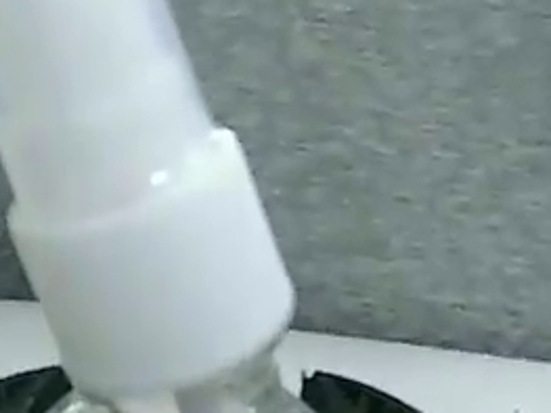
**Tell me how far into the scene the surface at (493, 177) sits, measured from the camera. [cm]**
31 cm

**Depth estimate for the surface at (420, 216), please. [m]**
0.32 m

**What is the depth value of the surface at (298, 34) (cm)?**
30 cm

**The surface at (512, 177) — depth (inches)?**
12 in

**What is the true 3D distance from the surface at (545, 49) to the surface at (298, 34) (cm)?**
7 cm

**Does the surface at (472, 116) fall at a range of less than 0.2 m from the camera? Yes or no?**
No

